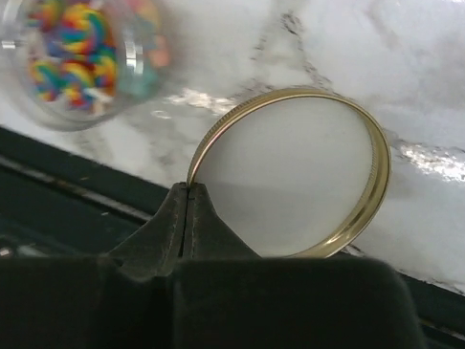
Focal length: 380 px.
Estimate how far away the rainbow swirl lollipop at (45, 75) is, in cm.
20.3
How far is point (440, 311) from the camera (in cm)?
3.1
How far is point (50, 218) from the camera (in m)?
0.306
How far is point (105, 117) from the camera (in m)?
0.209
